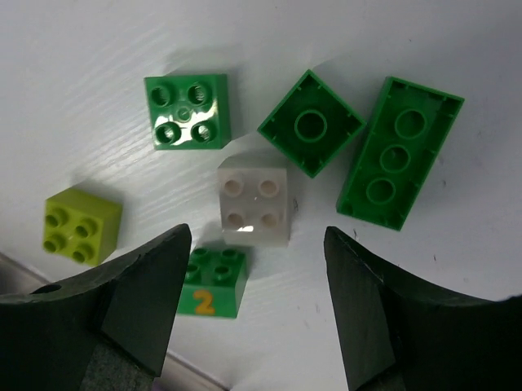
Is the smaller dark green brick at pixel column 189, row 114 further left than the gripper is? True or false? true
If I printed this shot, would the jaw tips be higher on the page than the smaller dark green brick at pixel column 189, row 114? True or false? False.
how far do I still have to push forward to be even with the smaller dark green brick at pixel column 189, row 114 Approximately 0.032 m.
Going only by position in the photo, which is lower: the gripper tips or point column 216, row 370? Point column 216, row 370.
